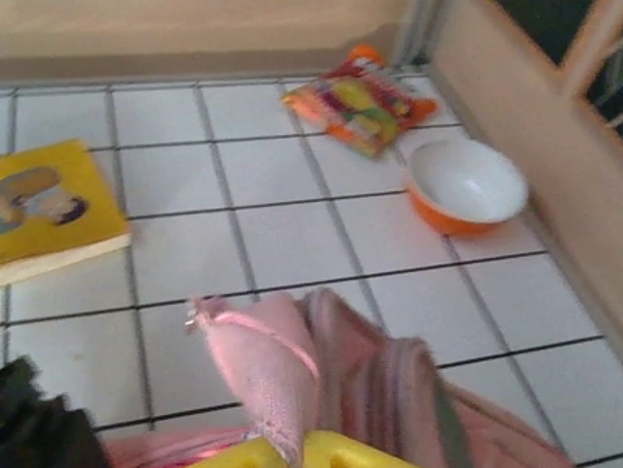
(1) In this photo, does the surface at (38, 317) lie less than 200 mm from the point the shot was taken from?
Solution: no
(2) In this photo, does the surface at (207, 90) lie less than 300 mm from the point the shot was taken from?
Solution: no
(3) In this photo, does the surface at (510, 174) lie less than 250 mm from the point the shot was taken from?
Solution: no
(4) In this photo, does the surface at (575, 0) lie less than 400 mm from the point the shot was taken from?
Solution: no
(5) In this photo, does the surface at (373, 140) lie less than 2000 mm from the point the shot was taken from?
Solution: yes
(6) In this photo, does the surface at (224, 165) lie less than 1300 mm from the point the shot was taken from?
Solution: yes
